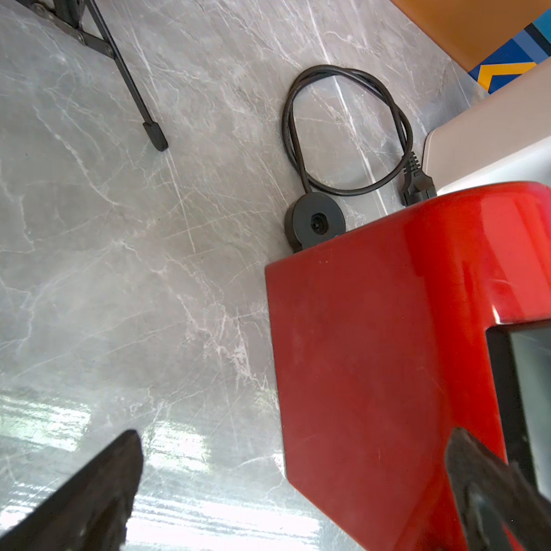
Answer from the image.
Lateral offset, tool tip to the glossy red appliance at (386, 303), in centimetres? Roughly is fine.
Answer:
Right: 5 cm.
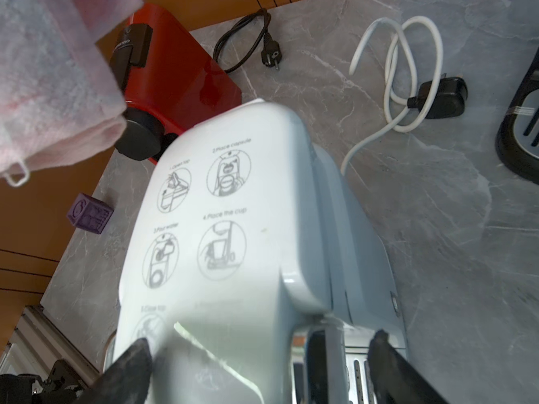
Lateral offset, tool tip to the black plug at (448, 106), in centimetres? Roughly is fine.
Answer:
Right: 21 cm.
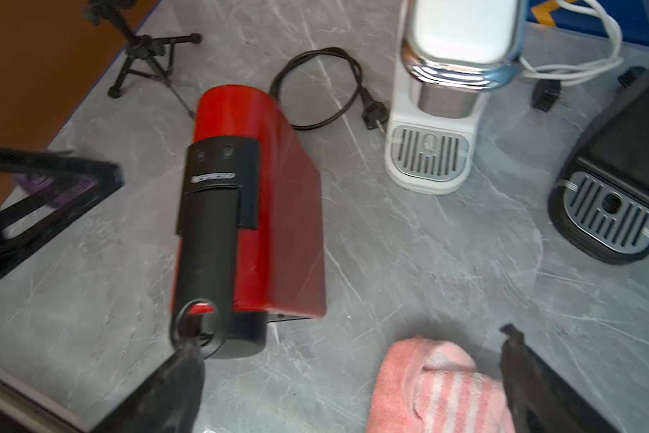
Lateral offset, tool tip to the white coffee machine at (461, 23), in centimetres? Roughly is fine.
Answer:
Right: 8 cm.
